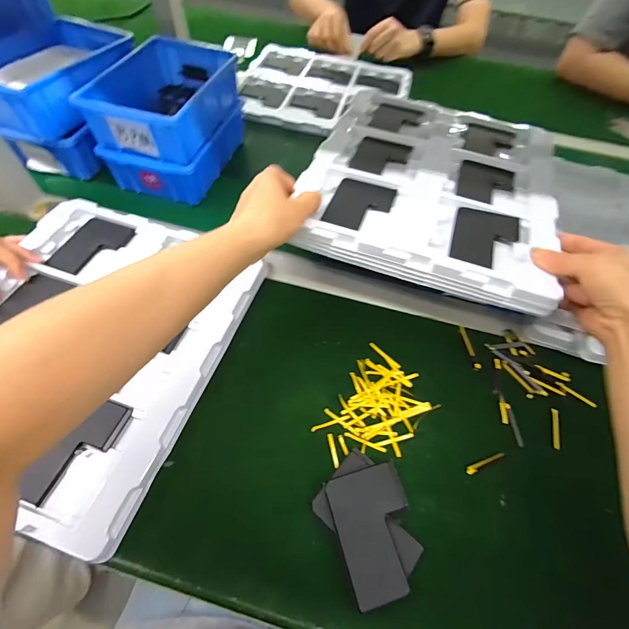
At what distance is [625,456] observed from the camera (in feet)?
0.858

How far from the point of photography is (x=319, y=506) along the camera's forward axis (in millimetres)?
287

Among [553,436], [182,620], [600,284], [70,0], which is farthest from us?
[70,0]

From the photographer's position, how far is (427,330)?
15.89 inches

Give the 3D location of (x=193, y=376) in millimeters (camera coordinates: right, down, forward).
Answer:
(-116, 59, 331)

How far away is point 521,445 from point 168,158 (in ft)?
1.651

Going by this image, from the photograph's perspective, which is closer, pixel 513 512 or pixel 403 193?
pixel 513 512

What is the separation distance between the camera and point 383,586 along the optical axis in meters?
0.253

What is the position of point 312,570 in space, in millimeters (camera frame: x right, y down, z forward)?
(-1, 196, 266)

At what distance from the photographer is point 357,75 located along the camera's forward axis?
724 millimetres

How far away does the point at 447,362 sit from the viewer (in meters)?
0.376

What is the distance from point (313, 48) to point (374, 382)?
2.610 ft

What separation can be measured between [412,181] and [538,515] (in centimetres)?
35.1

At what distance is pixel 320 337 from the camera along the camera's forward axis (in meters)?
0.383

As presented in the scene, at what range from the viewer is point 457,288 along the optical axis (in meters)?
0.339

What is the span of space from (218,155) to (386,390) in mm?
400

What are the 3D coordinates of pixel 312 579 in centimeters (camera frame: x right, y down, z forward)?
(-0.1, 20.1, 26.3)

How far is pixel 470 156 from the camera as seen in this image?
445mm

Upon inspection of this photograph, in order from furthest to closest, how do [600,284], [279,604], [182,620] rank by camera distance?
1. [182,620]
2. [600,284]
3. [279,604]

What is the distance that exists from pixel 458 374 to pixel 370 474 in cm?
14.5

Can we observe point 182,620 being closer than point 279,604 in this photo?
No

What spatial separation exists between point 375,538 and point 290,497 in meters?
0.074

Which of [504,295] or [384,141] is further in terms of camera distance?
[384,141]
